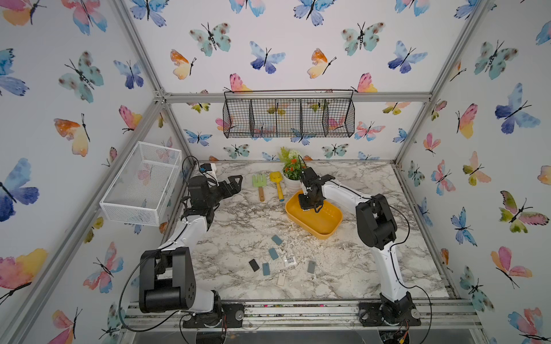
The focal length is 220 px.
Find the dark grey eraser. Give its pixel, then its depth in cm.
(253, 265), 86.8 cm
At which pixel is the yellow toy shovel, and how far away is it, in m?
(276, 177), 1.136 m
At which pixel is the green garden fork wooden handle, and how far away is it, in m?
(259, 181), 1.146 m
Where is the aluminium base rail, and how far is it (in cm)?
(329, 314), 76.7 cm
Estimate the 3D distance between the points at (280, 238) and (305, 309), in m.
0.288
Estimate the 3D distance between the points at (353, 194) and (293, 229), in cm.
40.0
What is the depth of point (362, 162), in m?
1.248
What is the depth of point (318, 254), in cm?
90.0
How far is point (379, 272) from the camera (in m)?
0.648
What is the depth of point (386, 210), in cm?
60.3
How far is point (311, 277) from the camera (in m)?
0.842
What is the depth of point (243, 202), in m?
1.063
